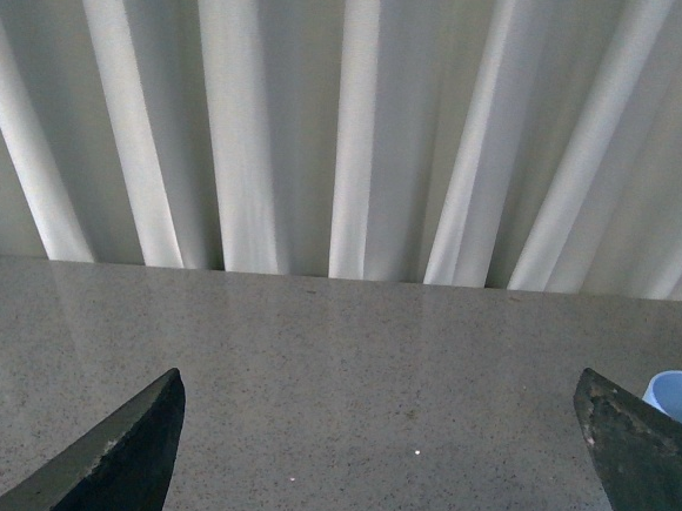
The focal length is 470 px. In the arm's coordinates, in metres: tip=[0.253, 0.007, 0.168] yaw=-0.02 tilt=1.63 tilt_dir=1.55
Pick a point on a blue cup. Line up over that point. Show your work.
Blue cup: at (677, 392)
Spot straight below the gripper: below the image
Error right in the image ≈ 0.272 m
Error up in the image ≈ 0.210 m
Image right, in the arm's axes = (cos(yaw), sin(yaw)) = (cos(-0.02), sin(-0.02)) = (1.000, -0.020)
Image up, in the arm's axes = (-sin(yaw), cos(yaw)) = (0.020, 1.000)
Move = error right × image right + error up × image up = 0.272 × (1.000, -0.020) + 0.210 × (0.020, 1.000) = (0.276, 0.205) m
Target = tip + move = (0.253, 0.007) + (0.276, 0.205) = (0.529, 0.212) m
Length of the move = √(0.276² + 0.205²) = 0.344 m
Lined up before moving (within 0.02 m)? 0.344 ≥ 0.02, so no
